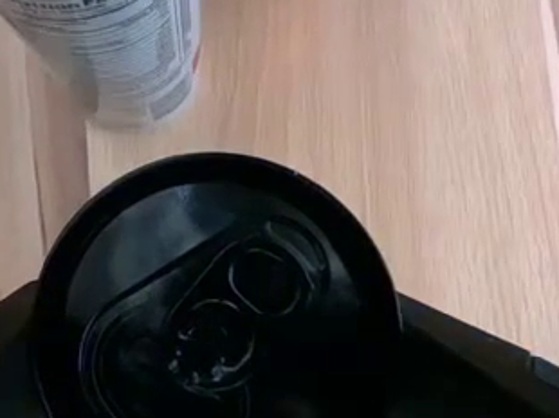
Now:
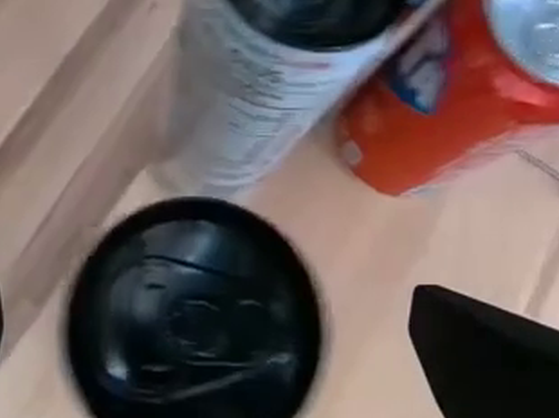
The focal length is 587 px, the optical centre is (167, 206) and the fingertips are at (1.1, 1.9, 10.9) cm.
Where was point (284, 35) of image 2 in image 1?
out of view
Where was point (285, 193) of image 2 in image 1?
[233, 44]
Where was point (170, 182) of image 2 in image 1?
[117, 123]
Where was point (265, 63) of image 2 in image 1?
out of view
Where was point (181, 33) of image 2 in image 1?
out of view
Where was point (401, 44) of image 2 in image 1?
out of view
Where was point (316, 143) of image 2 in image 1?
out of view
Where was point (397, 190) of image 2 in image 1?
out of view
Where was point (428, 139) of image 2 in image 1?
out of view
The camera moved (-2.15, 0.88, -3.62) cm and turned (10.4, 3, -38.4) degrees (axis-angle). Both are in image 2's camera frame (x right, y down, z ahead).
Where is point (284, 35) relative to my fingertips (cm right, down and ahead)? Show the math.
Same point in image 1: out of view, so can't triangulate
Estimated depth ≈ 14.1 cm
Right of the camera = (x − centre x) × depth / focal length = (284 − 167) × 14.1 / 587 = 2.8 cm
Down from the camera = (y − centre y) × depth / focal length = (35 − 206) × 14.1 / 587 = -4.1 cm
From the fingertips = (right, down, depth) − fingertips = (2.8, -4.1, 14.1) − (1.1, 1.9, 10.9) = (1.7, -6.0, 3.2) cm
Between the fingers? no
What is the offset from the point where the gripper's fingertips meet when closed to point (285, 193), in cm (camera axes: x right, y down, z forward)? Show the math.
Same point in image 1: (233, 44)
Lens distortion: small
Without the rotation = (233, 44) rotated by (-10.4, -3, 38.4) degrees = (253, 211)
Parallax in x = 253 − 285 = -32 px
Pixels from centre = 253 − 167 = 86 px
Depth = (focal length × move right − pixels from centre × move ahead) / parallax = (587 × (-2.15) − 86 × (-3.62)) / (-32) = (-1262.05 − (-311.32)) / (-32) = -950.73 / (-32) = 29.7 cm
Right of the camera = (x − centre x) × depth / focal length = (285 − 167) × 29.7 / 587 = 6.0 cm
Down from the camera = (y − centre y) × depth / focal length = (193 − 206) × 29.7 / 587 = -0.7 cm
From the fingertips = (right, down, depth) − fingertips = (6.0, -0.7, 29.7) − (1.1, 1.9, 10.9) = (4.9, -2.6, 18.8) cm
Between the fingers? no
